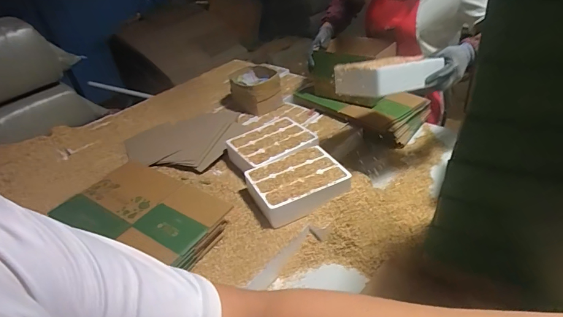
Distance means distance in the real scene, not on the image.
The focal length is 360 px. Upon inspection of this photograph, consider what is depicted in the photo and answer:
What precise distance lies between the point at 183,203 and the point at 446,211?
0.635 metres

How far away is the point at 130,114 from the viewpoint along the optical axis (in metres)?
1.607

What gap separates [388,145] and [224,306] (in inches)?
42.56

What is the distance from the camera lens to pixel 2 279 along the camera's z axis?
0.197m

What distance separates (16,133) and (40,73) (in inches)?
9.99

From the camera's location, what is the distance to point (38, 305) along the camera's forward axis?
205 mm

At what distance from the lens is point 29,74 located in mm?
1447

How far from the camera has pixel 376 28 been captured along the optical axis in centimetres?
137.3

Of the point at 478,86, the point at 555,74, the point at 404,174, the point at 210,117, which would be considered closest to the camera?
the point at 555,74

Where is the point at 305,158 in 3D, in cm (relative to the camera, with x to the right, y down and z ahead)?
(6.9, -0.1, 107.0)

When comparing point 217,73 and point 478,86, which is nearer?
point 478,86

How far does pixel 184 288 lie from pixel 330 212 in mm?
711

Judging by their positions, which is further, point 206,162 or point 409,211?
point 206,162

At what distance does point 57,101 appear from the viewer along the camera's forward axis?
151.7cm

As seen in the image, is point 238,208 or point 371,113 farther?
point 371,113

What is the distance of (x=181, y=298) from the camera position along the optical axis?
0.900 ft

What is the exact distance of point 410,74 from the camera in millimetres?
962

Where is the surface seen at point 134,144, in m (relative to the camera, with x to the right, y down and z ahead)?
(-0.571, -0.056, 1.417)

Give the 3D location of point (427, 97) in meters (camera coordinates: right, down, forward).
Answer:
(0.578, -0.240, 1.448)

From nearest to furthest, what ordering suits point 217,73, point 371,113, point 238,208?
point 238,208, point 371,113, point 217,73

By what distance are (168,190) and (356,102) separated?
76.2cm

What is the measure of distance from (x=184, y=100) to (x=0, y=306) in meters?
1.573

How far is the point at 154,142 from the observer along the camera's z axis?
1.405 metres
